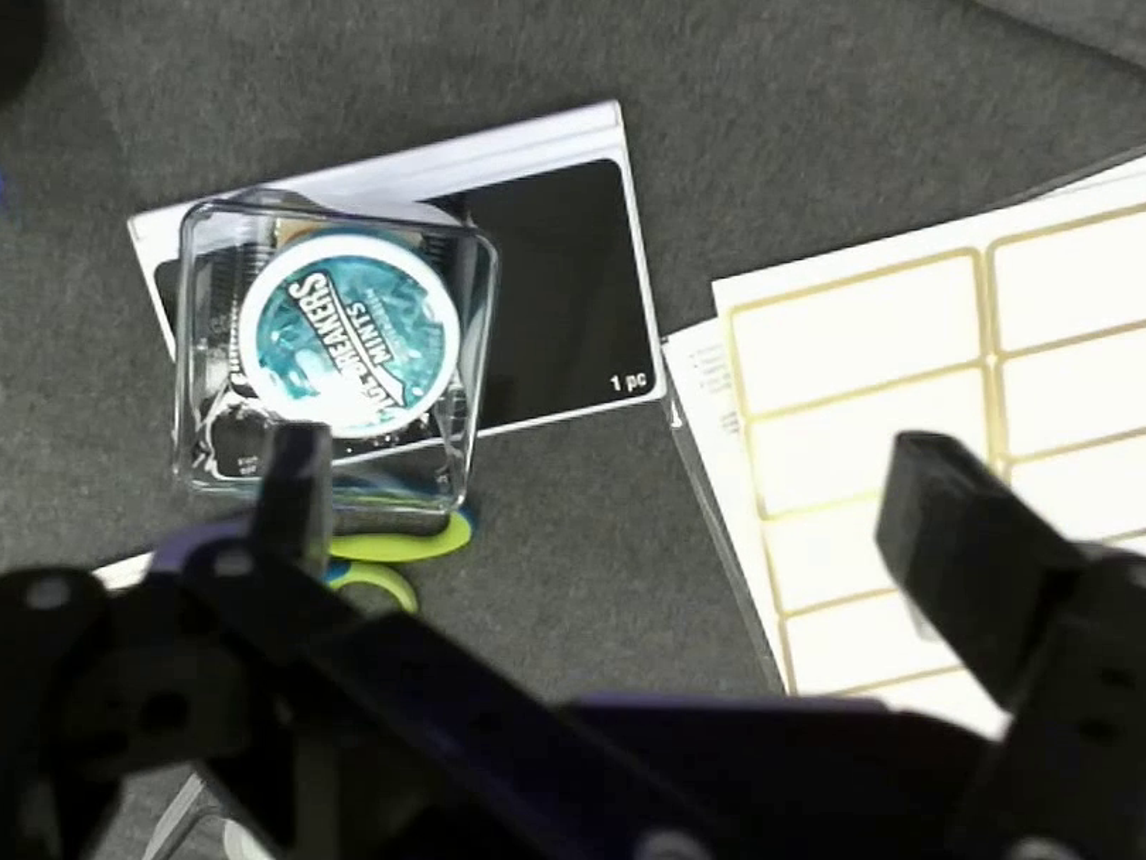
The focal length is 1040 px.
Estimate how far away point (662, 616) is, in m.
0.485
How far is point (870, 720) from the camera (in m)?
0.094
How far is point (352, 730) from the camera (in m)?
0.089
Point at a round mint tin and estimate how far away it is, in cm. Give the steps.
Pixel: (350, 320)
Edge pixels: (245, 297), (454, 369)
Size in the image = √((454 − 245)² + (369 − 297)²) = 221 px
True size ≈ 7.5 cm
Distance from the camera = focal length × true size ÷ size in the image = 1040 × 7.5 ÷ 221 = 35.3 cm
